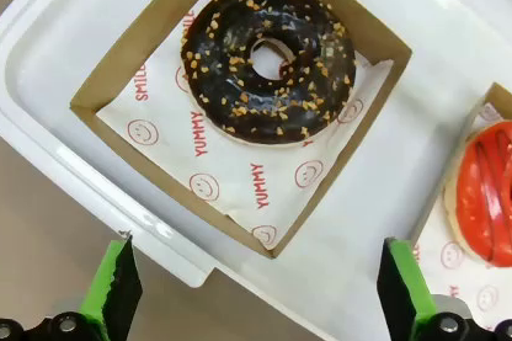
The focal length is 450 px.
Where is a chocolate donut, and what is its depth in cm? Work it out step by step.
Pixel: (257, 110)
Endpoints: (190, 90), (348, 37)
Span in the image = √((348 − 190)² + (90 − 37)²) = 167 px
Real span ≈ 8.8 cm
Distance from the camera = focal length × real span / span in the image = 450 × 8.8 / 167 = 23.7 cm
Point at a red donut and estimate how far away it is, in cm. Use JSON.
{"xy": [504, 197], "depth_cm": 22.6}
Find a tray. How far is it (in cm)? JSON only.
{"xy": [474, 30], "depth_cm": 28.5}
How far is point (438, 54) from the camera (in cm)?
27.7
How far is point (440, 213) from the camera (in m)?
0.256
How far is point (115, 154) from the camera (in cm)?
23.0
